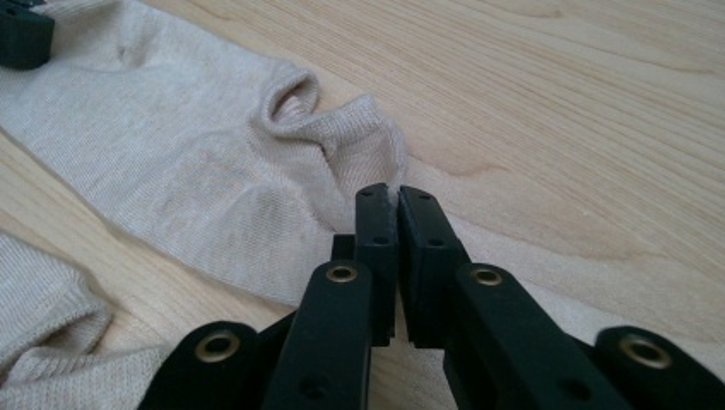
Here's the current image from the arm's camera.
Input: Measure the straight-line distance from the surface at (289, 48) to the surface at (197, 301). Tell me briefly.
Output: About 107 mm, straight-line.
Input: Which of these is closer to the viewer: the surface at (325, 241) or the surface at (435, 26)? Answer in a sentence.
Output: The closer one is the surface at (325, 241).
Input: how far the surface at (486, 214) from the surface at (435, 26)
Tell me briefly.
Output: Around 94 mm.
